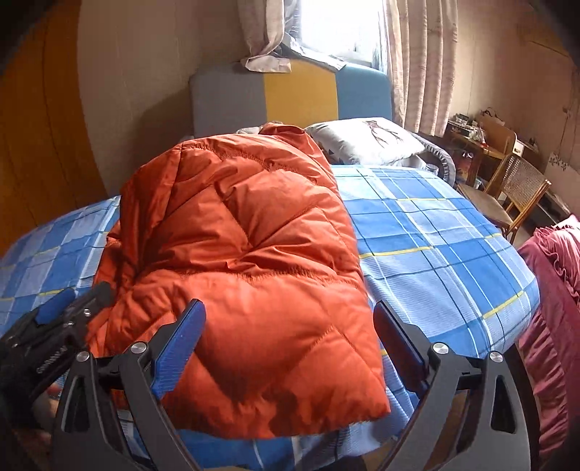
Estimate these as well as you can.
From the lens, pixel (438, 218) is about 0.40 m away.
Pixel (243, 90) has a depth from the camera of 0.90 m.
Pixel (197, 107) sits 0.89 m from the camera.
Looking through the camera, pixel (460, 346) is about 0.20 m away.
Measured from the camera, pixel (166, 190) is 0.16 m away.
